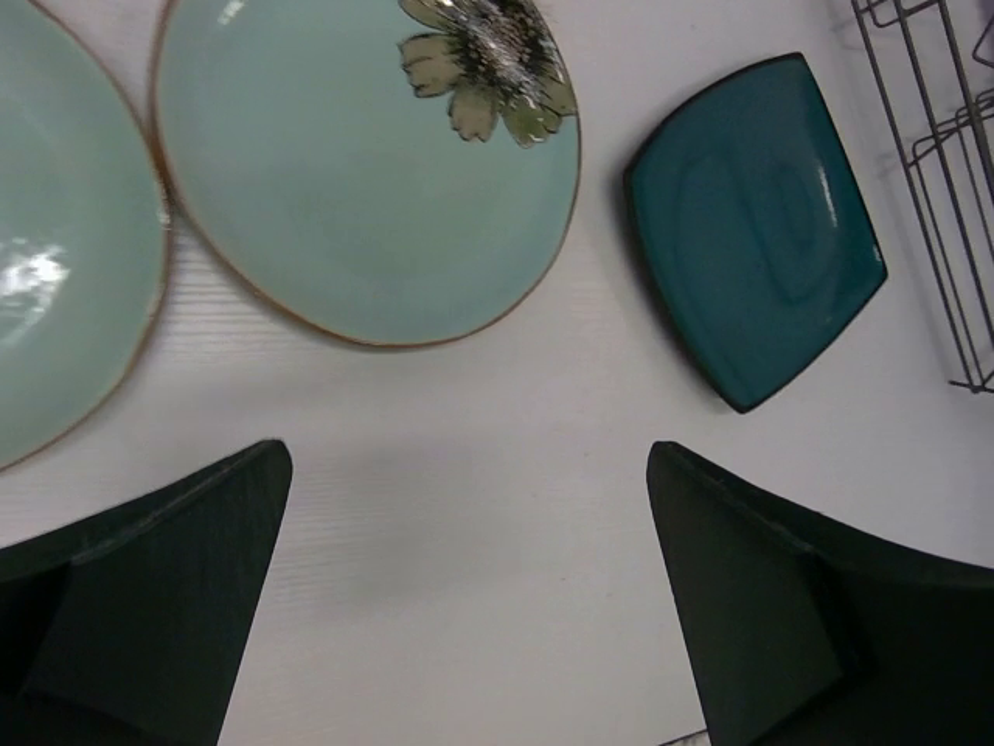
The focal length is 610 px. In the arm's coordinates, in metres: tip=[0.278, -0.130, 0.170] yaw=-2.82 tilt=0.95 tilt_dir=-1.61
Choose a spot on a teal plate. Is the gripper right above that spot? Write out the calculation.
Teal plate: at (764, 260)
Going straight down, the gripper lands at: (333, 412)
Error right in the image ≈ 0.260 m
Error up in the image ≈ 0.090 m
Image right, in the arm's axes = (cos(yaw), sin(yaw)) = (cos(-2.82), sin(-2.82)) = (-0.949, -0.316)
Image up, in the arm's axes = (-sin(yaw), cos(yaw)) = (0.316, -0.949)
Move = error right * image right + error up * image up = 0.260 * (-0.949, -0.316) + 0.090 * (0.316, -0.949) = (-0.218, -0.168) m
New position = tip + move = (0.278, -0.130) + (-0.218, -0.168) = (0.060, -0.298) m
Distance to move = sqrt((-0.218)^2 + (-0.168)^2) = 0.275 m
Lined up (within 0.02 m)? 0.275 >= 0.02, so no
